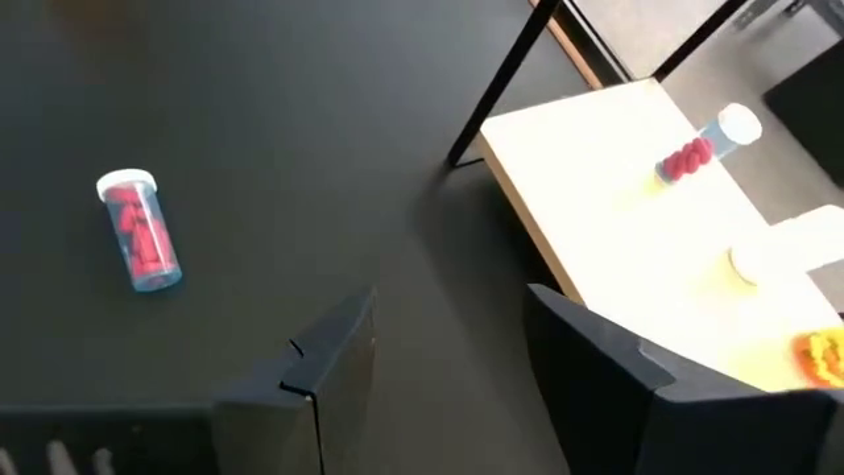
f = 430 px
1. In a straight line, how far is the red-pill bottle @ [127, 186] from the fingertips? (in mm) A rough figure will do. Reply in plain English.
206 millimetres from the fingertips.
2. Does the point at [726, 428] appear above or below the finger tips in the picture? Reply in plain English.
In the picture, the point at [726, 428] is below the finger tips.
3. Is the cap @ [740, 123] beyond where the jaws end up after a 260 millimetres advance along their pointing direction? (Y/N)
N
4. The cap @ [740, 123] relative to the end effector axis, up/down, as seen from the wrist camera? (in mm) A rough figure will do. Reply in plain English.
Should be 28 millimetres up.
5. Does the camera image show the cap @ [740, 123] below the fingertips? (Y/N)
N.
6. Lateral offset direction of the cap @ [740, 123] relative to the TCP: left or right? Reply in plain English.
Looks like right.
